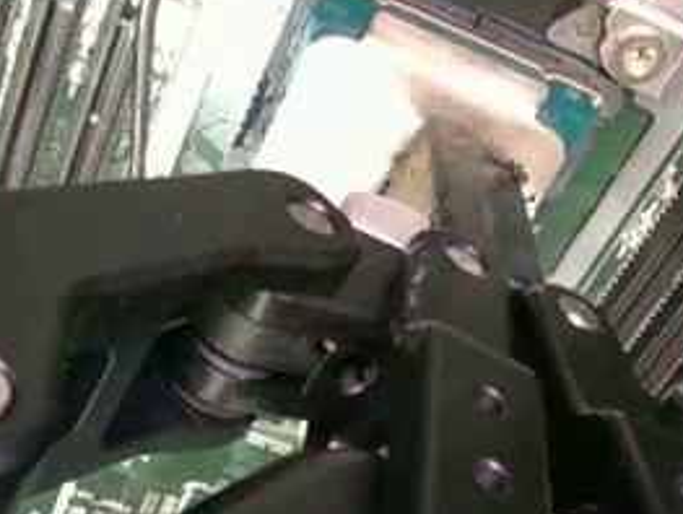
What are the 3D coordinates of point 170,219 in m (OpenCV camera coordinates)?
(-0.016, -0.004, 0.098)

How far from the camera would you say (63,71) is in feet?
0.533

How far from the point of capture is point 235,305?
104 mm

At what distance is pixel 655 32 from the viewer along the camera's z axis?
148mm

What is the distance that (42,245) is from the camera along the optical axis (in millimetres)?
86

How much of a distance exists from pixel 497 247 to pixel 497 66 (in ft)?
0.114

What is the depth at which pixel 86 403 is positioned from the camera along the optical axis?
9.7 cm

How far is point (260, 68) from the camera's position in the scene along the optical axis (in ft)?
0.526

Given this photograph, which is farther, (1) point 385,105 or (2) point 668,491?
(1) point 385,105

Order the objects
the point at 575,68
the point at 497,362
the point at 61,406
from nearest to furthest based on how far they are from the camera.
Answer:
the point at 61,406, the point at 497,362, the point at 575,68

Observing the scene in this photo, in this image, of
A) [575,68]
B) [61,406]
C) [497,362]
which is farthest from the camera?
[575,68]

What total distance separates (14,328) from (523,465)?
0.136 ft

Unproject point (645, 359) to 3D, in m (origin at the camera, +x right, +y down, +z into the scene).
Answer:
(0.055, 0.019, 0.185)

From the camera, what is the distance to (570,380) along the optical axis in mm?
108

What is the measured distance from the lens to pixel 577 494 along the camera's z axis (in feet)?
0.327

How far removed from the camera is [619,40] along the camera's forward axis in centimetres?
14.8

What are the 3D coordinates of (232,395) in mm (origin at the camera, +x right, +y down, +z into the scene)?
(-11, 15, 108)

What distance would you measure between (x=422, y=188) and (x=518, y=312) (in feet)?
0.097

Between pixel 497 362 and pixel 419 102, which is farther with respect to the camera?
pixel 419 102
